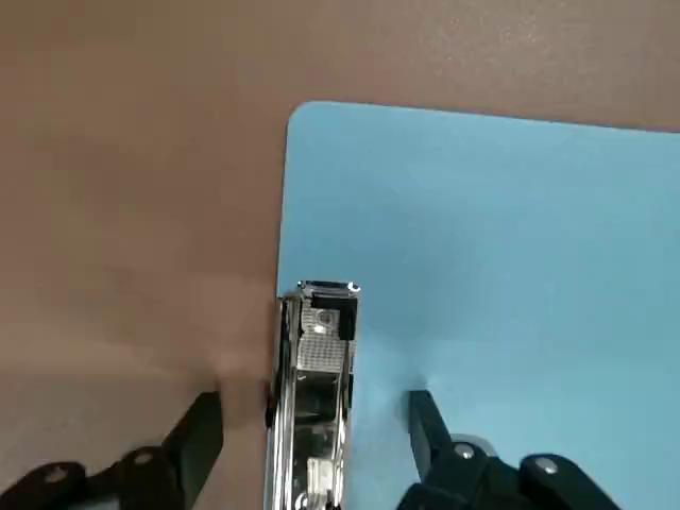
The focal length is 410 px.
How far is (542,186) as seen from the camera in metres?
0.143

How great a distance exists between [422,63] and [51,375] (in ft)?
0.551

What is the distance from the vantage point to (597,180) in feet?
0.467

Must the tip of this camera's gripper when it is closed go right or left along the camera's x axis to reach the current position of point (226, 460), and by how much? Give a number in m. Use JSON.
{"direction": "left", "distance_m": 0.033}

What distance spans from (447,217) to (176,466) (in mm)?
112

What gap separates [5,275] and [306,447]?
0.120 m

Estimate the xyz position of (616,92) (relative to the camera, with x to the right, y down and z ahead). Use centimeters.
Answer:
(9.3, -5.5, 13.7)

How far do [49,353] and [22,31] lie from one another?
108 mm

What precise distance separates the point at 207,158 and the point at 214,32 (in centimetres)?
4.1

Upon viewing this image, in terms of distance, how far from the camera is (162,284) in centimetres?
14.2

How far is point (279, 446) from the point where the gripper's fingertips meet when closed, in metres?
0.021

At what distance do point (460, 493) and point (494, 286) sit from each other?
0.081 metres

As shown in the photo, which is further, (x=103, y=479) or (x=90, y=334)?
(x=90, y=334)

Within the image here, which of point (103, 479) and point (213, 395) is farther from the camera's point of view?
point (213, 395)

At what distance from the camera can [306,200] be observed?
14.2 centimetres

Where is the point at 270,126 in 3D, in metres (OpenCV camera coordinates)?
(-0.024, -0.043, 0.137)

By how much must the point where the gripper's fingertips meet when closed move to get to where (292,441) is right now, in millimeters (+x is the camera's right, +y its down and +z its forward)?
(-9, 10, -12)

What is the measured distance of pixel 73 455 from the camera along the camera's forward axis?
0.486 feet

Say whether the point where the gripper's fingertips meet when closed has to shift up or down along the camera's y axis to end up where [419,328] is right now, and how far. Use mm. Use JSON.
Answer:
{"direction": "up", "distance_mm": 29}

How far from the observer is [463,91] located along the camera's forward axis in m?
0.137

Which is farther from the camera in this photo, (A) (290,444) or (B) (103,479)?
(A) (290,444)

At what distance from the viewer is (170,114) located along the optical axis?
0.136 meters

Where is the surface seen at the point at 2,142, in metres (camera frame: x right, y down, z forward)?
(-0.113, -0.038, 0.137)

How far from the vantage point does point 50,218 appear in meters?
0.139

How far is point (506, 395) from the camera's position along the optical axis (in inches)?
5.89
